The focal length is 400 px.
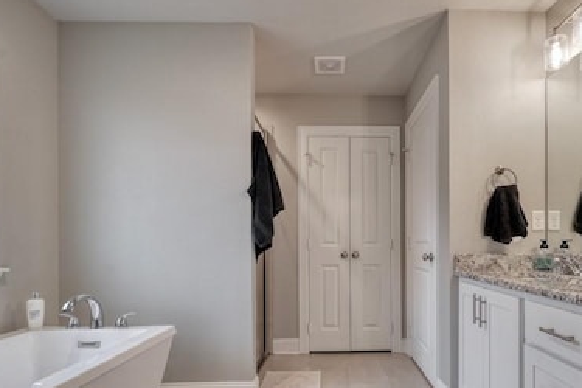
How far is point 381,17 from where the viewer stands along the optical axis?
2601mm

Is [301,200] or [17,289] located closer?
[17,289]

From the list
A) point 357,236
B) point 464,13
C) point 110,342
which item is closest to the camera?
point 110,342

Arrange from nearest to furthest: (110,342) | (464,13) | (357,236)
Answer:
(110,342)
(464,13)
(357,236)

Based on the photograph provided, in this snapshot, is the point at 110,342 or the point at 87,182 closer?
the point at 110,342

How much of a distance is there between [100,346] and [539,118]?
8.96 ft

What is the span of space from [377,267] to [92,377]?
2650mm

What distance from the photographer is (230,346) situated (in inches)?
99.8

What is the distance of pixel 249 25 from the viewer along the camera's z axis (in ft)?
9.11

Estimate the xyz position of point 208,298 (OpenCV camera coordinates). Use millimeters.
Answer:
(-509, 682, 2593)

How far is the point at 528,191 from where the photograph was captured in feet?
7.40

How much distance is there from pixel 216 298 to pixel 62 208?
1118 mm

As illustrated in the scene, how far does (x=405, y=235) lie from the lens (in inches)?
141

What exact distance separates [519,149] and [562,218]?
0.47 metres

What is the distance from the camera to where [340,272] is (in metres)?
3.67

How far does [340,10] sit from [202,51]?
0.91 m

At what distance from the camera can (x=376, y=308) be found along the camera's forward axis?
360 centimetres

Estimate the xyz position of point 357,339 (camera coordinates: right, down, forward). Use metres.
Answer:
(0.63, 1.36, 3.57)

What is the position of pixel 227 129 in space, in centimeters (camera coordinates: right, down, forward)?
(-38, -39, 271)

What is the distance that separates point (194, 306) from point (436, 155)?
1839 millimetres

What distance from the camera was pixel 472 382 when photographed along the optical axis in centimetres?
192

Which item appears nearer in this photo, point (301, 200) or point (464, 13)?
point (464, 13)

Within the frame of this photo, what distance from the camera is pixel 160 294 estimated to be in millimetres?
2620
